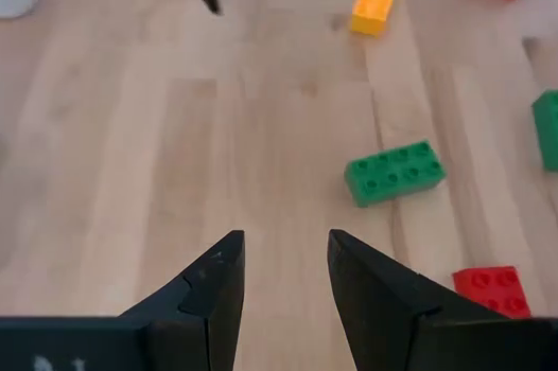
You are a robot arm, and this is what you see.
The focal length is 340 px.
**Verify: width of the green block at <394, 172> > 2 cm? Yes or no?**
Yes.

**Looking at this picture, how long is the green block at <394, 172>?**
6.6 cm.

**Quick one: depth of the green block at <394, 172>?**
24.9 cm.

